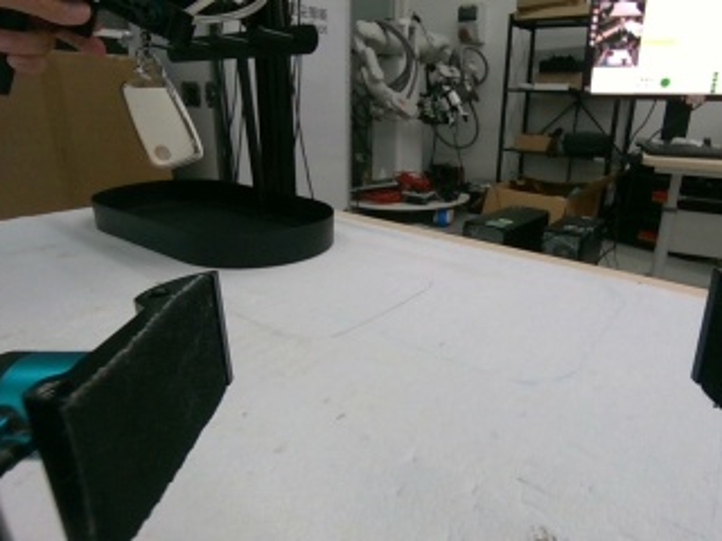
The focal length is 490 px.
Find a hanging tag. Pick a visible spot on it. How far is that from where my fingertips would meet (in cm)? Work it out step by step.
Where the fingertips would meet: pixel (446, 298), depth: about 11.2 cm
Hanging tag: pixel (161, 125), depth: about 36.7 cm
Ahead = object depth - fingertip depth = 36.7 - 11.2 = 25.5 cm
Right of the fingertips: about -19.4 cm
Down from the fingertips: about -11.5 cm
Total distance = sqrt(ahead^2 + right^2 + down^2) = sqrt(25.5^2 + (-19.4)^2 + (-11.5)^2) = 34.0 cm
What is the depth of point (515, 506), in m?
0.179
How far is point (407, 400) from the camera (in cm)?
24.1
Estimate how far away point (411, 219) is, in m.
3.074
